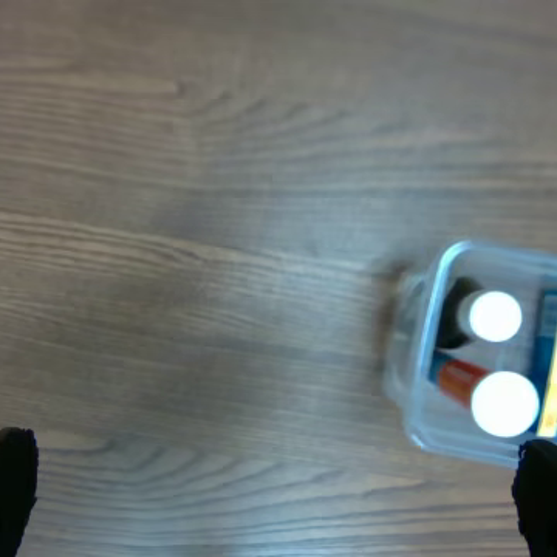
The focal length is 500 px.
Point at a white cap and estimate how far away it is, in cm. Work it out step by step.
Location: (505, 395)
Endpoints: (471, 404), (539, 404)
Span in pixels = 539 − 471 = 68 px
True span ≈ 3.6 cm
Distance from the camera = focal length × true span / span in pixels = 500 × 3.6 / 68 = 26.5 cm
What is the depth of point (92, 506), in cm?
38.4
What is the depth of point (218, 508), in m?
0.390
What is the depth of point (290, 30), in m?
0.398
